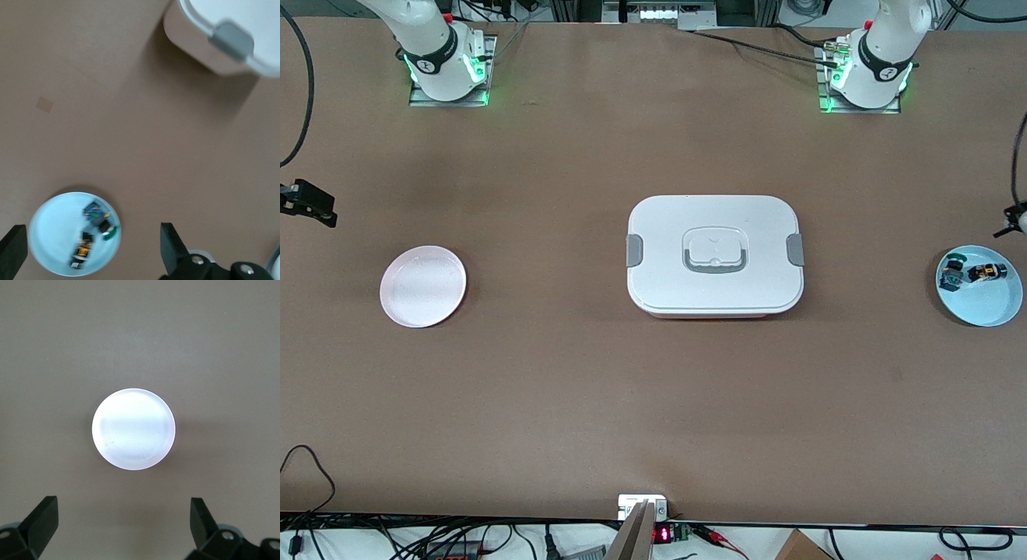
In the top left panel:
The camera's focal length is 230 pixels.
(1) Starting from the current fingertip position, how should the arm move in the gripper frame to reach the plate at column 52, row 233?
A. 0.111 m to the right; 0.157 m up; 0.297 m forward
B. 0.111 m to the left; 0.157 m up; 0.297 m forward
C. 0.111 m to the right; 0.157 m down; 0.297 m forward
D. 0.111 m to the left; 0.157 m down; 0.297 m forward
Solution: D.
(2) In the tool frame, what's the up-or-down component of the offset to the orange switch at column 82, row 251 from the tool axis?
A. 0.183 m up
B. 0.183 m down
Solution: B.
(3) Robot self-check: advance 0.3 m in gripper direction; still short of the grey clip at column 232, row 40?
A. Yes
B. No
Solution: B.
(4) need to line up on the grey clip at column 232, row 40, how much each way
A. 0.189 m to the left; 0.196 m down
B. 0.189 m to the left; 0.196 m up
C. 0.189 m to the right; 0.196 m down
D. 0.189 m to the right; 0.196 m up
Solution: D.
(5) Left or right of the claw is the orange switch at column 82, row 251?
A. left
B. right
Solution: A.
